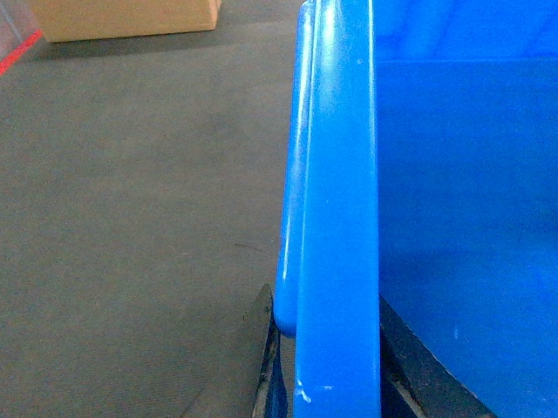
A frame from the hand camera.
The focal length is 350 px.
Of the two, the surface at <338, 362> and the surface at <185, 36>, the one nearest the camera is the surface at <338, 362>.
Of the surface at <94, 360> and the surface at <169, 213>, the more remote from the camera is the surface at <169, 213>.
From the camera's viewpoint, the closer of the surface at <86, 391> and the surface at <256, 94> is the surface at <86, 391>.
